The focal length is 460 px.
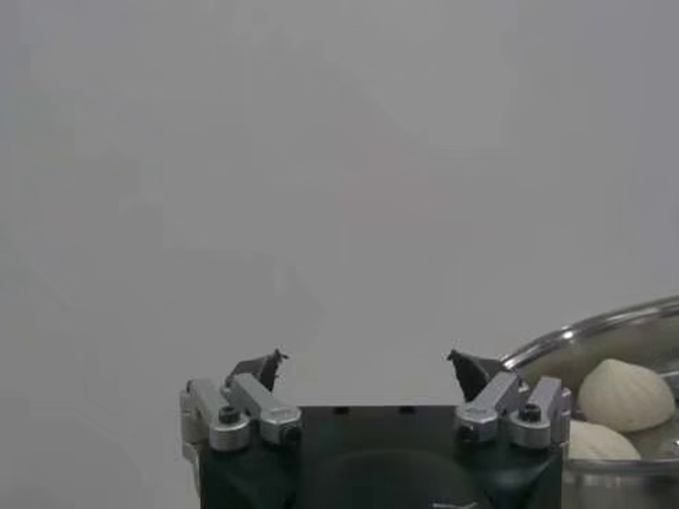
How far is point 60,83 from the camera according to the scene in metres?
0.589

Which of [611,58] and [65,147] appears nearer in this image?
[65,147]

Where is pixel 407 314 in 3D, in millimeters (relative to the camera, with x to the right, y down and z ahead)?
(96, 85, 645)

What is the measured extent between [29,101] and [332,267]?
44.9 centimetres

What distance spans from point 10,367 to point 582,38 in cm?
91.6

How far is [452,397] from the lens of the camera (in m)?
0.656

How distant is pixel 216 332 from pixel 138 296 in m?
0.113

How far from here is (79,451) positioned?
0.603 metres

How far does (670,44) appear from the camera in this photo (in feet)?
2.208

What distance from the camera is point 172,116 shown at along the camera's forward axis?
1.986 ft

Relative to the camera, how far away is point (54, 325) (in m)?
0.596

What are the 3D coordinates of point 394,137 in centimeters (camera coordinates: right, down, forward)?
(7.7, -16.3, 63.7)

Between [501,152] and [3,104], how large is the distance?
2.199 feet

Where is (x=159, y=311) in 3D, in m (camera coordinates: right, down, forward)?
(-0.241, 0.077, 0.610)

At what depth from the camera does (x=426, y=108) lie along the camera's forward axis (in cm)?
64.0

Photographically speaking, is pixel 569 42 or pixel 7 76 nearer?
pixel 7 76

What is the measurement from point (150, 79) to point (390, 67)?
0.325 metres

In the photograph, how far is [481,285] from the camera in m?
0.654

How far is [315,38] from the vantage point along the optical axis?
0.623 m

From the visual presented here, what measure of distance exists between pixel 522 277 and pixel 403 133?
0.884 feet
